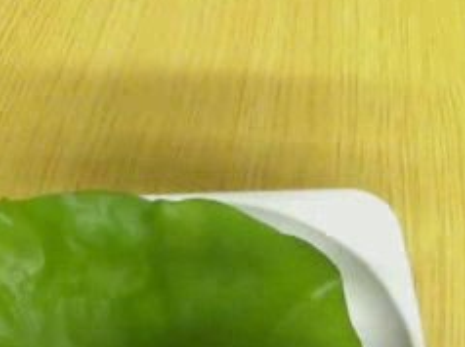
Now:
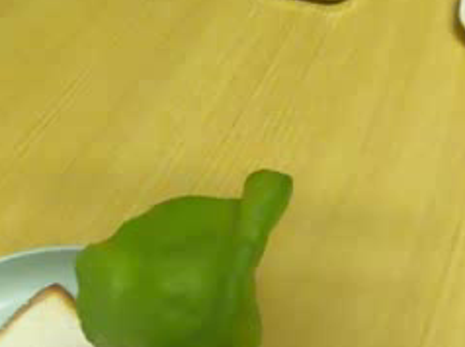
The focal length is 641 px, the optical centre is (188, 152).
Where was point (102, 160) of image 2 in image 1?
out of view
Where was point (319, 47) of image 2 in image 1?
out of view
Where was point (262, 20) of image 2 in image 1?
out of view
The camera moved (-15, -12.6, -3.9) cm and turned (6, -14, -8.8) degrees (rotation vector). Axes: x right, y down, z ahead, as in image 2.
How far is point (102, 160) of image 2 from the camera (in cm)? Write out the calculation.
In image 1: out of view, so can't triangulate
Depth by eye ≈ 39.7 cm
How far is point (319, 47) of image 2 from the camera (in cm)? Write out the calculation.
In image 1: out of view, so can't triangulate
Depth by eye ≈ 45.5 cm
